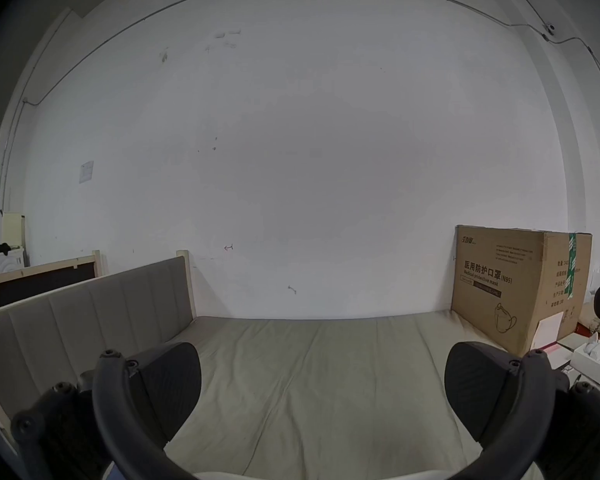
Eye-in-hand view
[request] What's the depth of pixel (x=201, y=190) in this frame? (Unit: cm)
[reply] About 112.5 cm
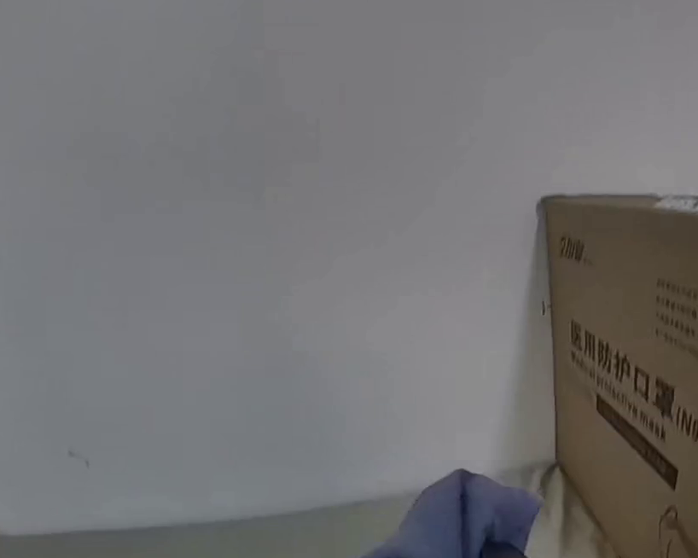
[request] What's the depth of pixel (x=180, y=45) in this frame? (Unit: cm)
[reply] About 70.5 cm
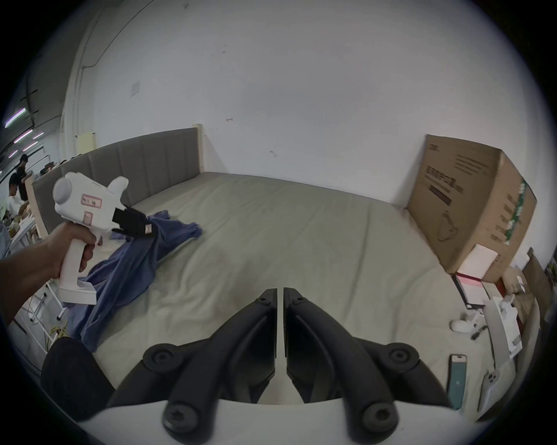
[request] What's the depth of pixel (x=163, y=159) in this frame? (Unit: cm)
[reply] About 79.6 cm
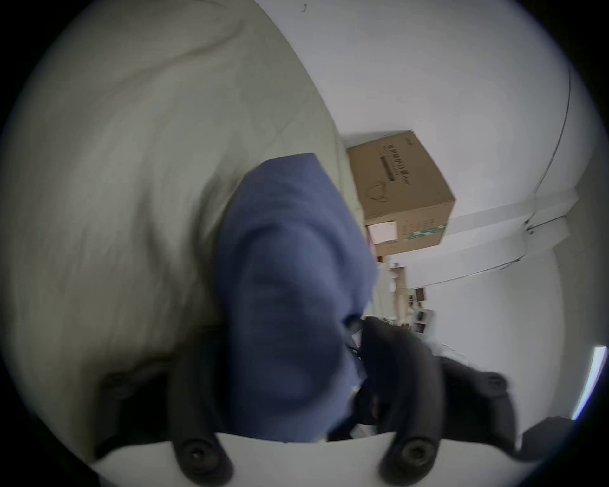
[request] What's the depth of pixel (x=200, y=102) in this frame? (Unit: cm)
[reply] About 10.8 cm
